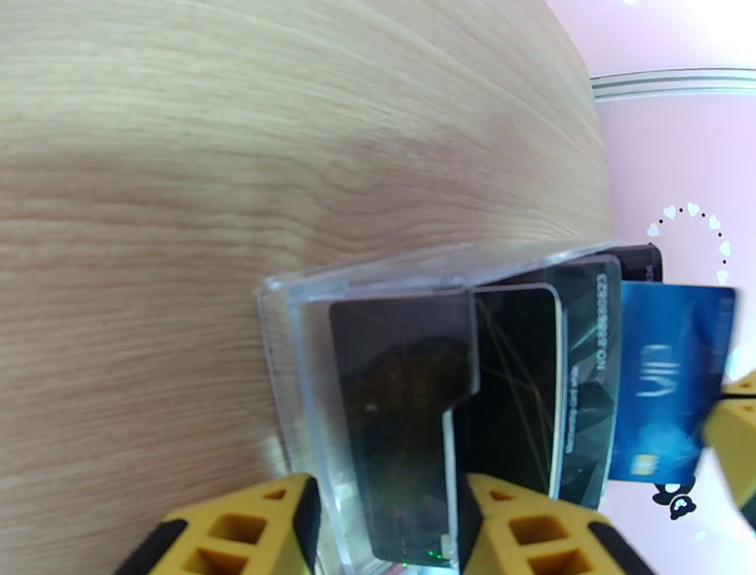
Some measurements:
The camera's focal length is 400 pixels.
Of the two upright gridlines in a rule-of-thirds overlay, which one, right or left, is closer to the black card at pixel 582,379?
Right.
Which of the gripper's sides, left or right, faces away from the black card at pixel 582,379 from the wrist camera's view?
Left.
